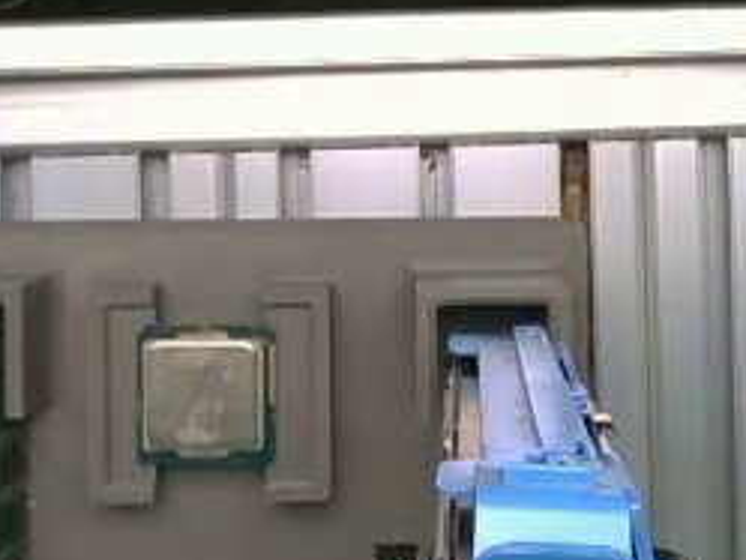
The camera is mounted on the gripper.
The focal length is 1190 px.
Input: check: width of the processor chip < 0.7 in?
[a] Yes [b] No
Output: b
